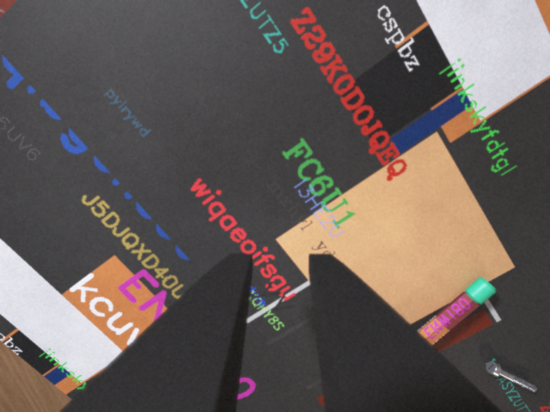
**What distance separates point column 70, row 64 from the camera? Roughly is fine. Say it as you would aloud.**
twelve centimetres

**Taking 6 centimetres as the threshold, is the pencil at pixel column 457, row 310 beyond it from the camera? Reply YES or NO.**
YES

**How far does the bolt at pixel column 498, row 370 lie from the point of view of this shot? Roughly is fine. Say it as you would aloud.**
fifteen centimetres

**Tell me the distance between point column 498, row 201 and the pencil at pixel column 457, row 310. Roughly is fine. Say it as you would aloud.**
five centimetres

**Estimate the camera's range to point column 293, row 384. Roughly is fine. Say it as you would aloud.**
sixteen centimetres

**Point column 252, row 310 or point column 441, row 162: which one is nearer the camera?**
point column 441, row 162

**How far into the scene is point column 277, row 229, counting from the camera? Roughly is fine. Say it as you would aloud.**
fourteen centimetres

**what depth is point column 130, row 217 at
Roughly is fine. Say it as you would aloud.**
thirteen centimetres

